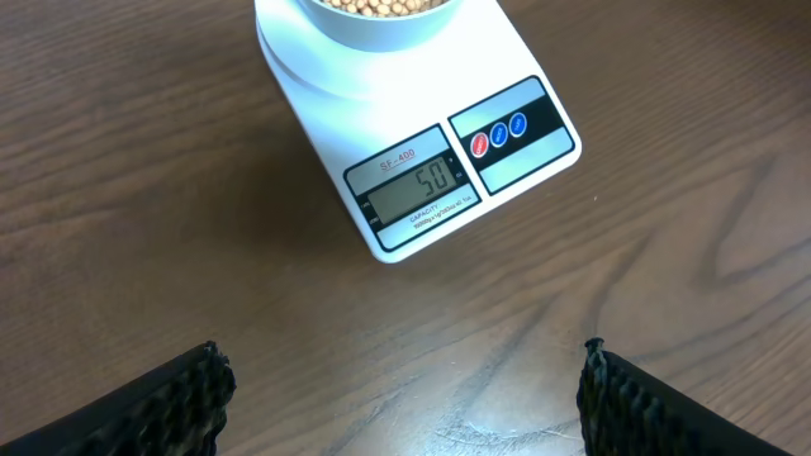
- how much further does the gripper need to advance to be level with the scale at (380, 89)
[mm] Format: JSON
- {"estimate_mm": 184}
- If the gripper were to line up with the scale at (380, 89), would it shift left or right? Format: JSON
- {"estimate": "left"}
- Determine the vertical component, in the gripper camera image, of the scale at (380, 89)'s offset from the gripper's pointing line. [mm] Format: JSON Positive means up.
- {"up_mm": 39}
